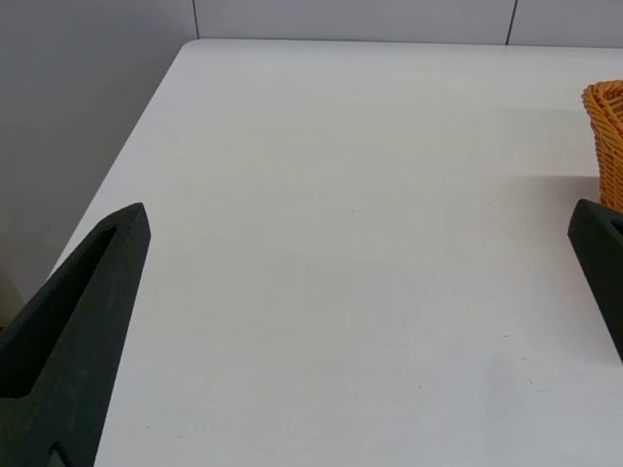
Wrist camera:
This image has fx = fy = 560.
Prompt: Distance between the spot at pixel column 75, row 36 and the spot at pixel column 346, row 125 please
(in inches)
Response: 16.4 inches

Prompt: Please tell me the depth of the spot at pixel column 123, row 428 as seen from the camera. (in inches)
Response: 12.3 inches

Prompt: what is distance of the spot at pixel column 346, row 125 to the camera
(in inches)
Response: 22.4 inches

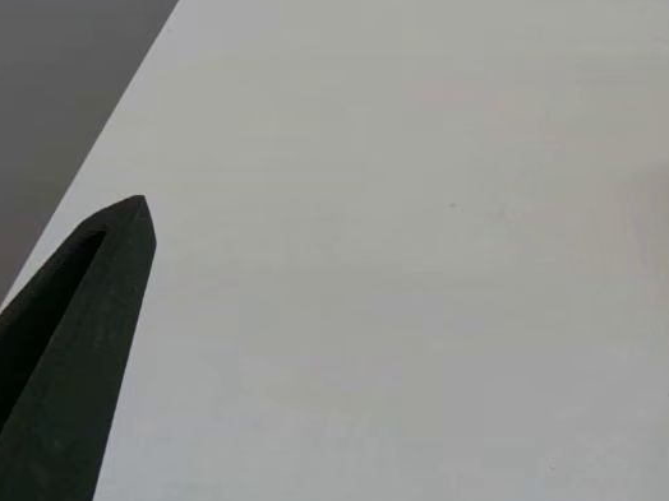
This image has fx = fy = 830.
Prompt: Distance between the spot at pixel column 654, row 7 and the spot at pixel column 234, row 281 please
(in inches)
Response: 17.1 inches

Prompt: Please tell me the depth of the spot at pixel column 524, row 384 as seen from the camera. (in inches)
Response: 14.2 inches

Prompt: what is distance of the spot at pixel column 252, row 493 to the camera
(in inches)
Response: 12.8 inches

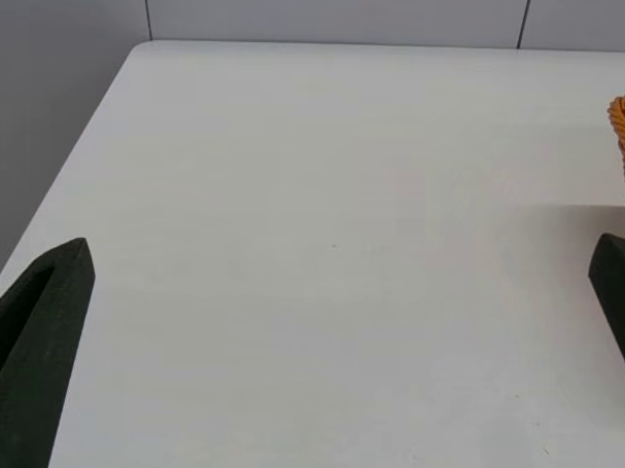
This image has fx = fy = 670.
Prompt: Distance between the spot at pixel column 488, row 235 and the spot at pixel column 284, row 325 please
(in inches)
Response: 6.8 inches

Prompt: Please tell me the depth of the spot at pixel column 117, row 357 as seen from the camera. (in inches)
Response: 14.7 inches

Prompt: what is distance of the spot at pixel column 488, row 235 to the camera
(in inches)
Response: 18.9 inches

